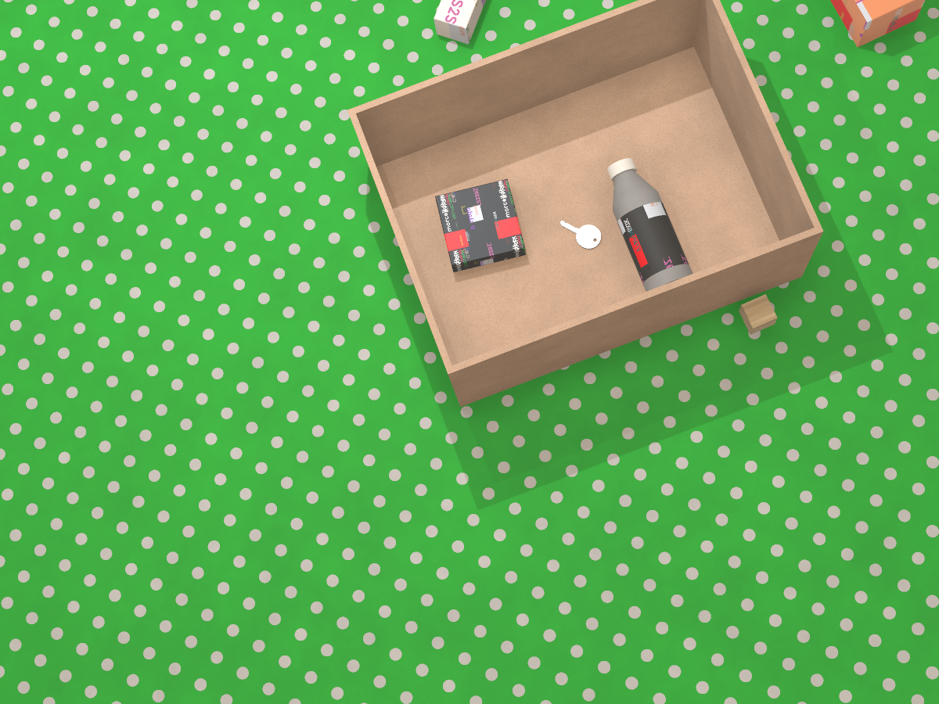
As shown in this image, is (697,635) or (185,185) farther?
(185,185)

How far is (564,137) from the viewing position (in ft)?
6.12

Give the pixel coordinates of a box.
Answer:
(480, 225)

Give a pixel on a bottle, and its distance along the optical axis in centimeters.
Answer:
(646, 228), 178.1 centimeters

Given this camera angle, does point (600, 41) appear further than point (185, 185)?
No

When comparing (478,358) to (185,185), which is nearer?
(478,358)

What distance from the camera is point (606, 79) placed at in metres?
1.88

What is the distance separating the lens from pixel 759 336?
71.01 inches

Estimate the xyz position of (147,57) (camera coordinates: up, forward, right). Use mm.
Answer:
(342, 1926, -374)

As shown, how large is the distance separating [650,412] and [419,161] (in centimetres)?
38.6

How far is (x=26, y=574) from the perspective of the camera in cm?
179.9

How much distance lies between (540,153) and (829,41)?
0.35m

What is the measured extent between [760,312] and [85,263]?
754 mm

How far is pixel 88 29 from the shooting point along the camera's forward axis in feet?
6.36

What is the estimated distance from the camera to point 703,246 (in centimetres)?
182.7

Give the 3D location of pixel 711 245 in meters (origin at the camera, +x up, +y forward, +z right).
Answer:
(0.118, 1.827, 0.267)

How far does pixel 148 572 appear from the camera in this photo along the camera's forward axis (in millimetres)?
1791

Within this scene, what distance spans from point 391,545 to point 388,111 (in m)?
0.46

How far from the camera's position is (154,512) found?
1805 millimetres
